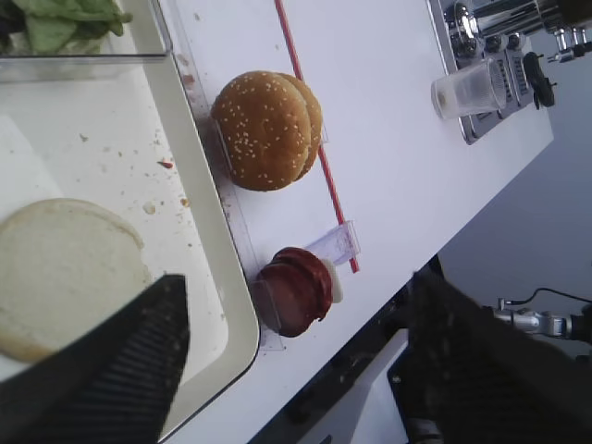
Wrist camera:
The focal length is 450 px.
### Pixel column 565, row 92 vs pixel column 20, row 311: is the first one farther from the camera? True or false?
true

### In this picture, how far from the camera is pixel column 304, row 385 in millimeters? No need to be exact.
~406 mm

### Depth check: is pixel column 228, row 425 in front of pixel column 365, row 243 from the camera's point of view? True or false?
true

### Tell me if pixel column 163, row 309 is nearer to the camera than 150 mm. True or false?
true

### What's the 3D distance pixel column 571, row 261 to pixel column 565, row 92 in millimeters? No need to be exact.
~676 mm

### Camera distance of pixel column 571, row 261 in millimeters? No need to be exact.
~1851 mm

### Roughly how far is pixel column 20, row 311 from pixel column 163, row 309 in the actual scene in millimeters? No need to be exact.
~188 mm

